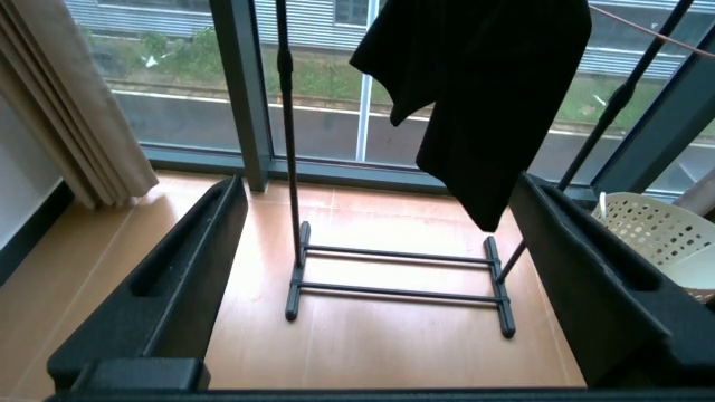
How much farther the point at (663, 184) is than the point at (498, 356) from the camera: 445 millimetres.
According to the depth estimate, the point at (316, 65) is 1347 millimetres from the camera.
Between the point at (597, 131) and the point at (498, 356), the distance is 770 millimetres.
